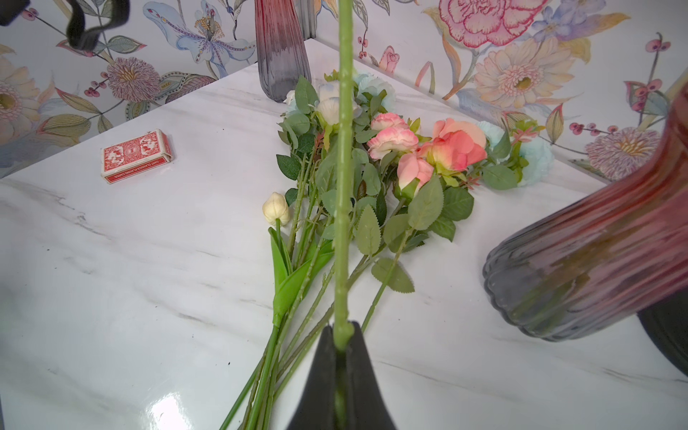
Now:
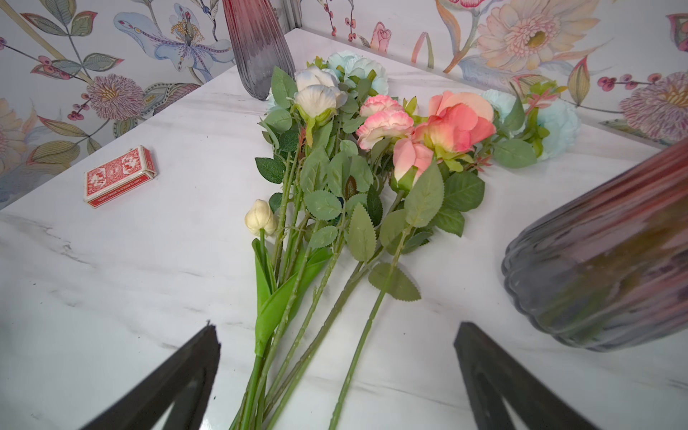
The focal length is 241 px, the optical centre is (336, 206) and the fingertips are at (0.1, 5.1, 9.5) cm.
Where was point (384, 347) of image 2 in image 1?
[382, 329]
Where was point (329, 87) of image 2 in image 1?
[348, 101]
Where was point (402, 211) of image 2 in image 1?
[404, 216]
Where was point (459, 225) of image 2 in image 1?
[451, 232]
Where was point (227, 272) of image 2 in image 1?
[241, 254]
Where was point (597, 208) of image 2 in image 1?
[559, 225]
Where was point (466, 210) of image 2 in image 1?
[457, 220]
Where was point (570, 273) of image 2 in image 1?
[535, 276]
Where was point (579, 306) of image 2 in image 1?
[541, 303]
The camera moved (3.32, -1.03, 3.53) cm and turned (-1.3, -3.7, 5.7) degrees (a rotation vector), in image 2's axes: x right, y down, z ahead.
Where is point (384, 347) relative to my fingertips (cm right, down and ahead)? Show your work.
Same point in image 1: (382, 329)
Lens distortion: small
With the camera's turn undone = (382, 329) rotated by (1.3, 3.7, -5.7) degrees = (410, 318)
Parallax in y = 318 − 347 = -29 px
Pixels from centre = 318 − 206 = 112 px
Depth = (focal length × move down − pixels from centre × move ahead) ÷ parallax = (241 × (-1.03) − 112 × 3.53) ÷ (-29) = (-248.23 − 395.36) ÷ (-29) = -643.59 ÷ (-29) = 22.2 cm
Right of the camera ≈ 4.5 cm
Down from the camera ≈ 12.2 cm
From the fingertips = (right, down, depth) − fingertips = (4.5, 12.2, 22.2) − (0.1, 5.1, 9.5) = (4.4, 7.1, 12.7) cm
Would closing now pinch that exact spot? no
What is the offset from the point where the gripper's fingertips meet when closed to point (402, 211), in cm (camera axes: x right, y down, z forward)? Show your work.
Same point in image 1: (404, 216)
Lens distortion: small
With the camera's turn undone = (404, 216) rotated by (1.3, 3.7, -5.7) degrees = (421, 203)
Parallax in x = 421 − 402 = 19 px
Pixels from centre = 421 − 336 = 85 px
Depth = (focal length × move right − pixels from centre × move ahead) ÷ parallax = (241 × 3.32 − 85 × 3.53) ÷ 19 = (800.12 − 300.05) ÷ 19 = 500.07 ÷ 19 = 26.3 cm
Right of the camera = (x − centre x) × depth ÷ focal length = (402 − 336) × 26.3 ÷ 241 = 7.2 cm
Down from the camera = (y − centre y) × depth ÷ focal length = (211 − 206) × 26.3 ÷ 241 = 0.5 cm
From the fingertips = (right, down, depth) − fingertips = (7.2, 0.5, 26.3) − (0.1, 5.1, 9.5) = (7.1, -4.6, 16.8) cm
Would closing now pinch that exact spot? no
